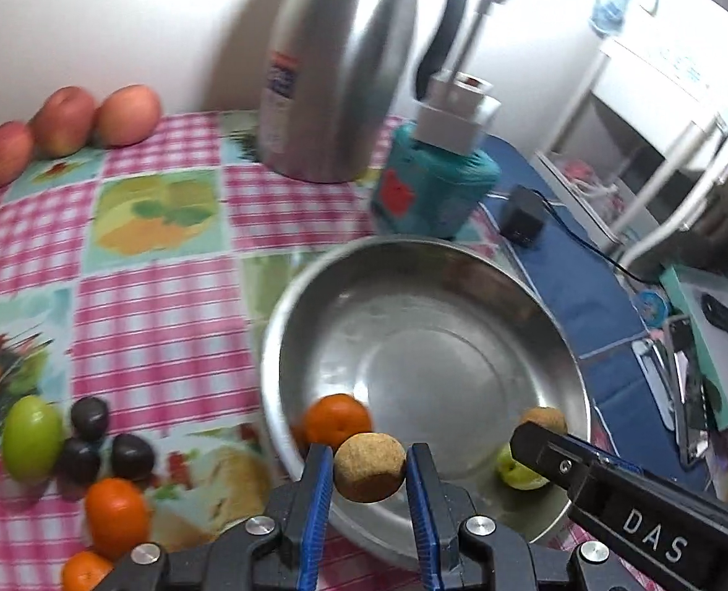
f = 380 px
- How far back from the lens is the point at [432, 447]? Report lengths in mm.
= 223
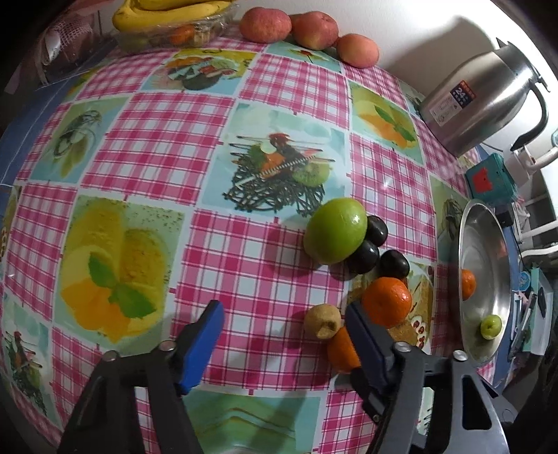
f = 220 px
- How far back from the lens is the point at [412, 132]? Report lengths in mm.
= 235
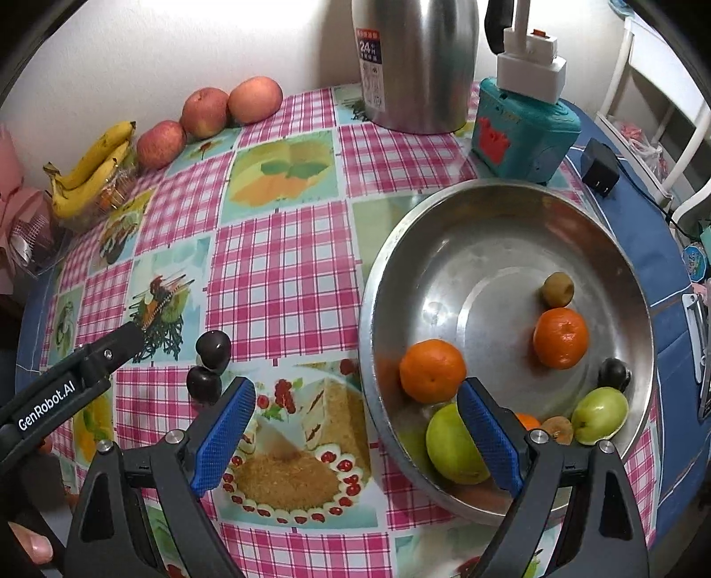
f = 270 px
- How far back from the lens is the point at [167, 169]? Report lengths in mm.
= 288
